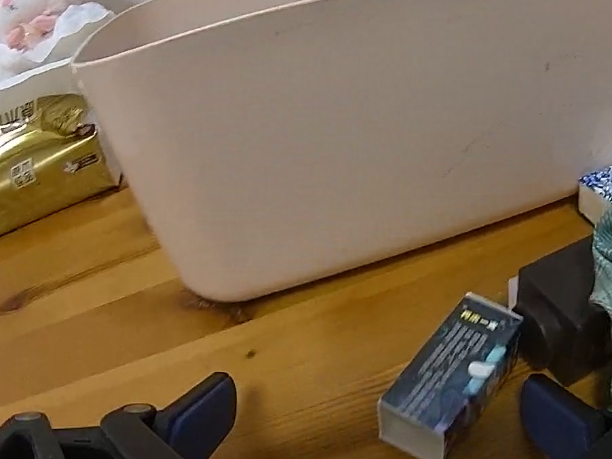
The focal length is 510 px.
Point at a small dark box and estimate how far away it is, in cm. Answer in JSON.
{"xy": [447, 380], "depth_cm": 14.4}
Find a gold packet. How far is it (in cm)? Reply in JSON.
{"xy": [26, 171], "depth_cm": 29.5}
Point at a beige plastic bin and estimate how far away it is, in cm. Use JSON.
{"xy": [379, 108], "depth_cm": 16.6}
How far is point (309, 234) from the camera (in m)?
0.194
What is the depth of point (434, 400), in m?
0.140
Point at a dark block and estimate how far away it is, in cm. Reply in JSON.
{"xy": [562, 319], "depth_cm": 14.7}
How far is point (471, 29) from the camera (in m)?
0.155
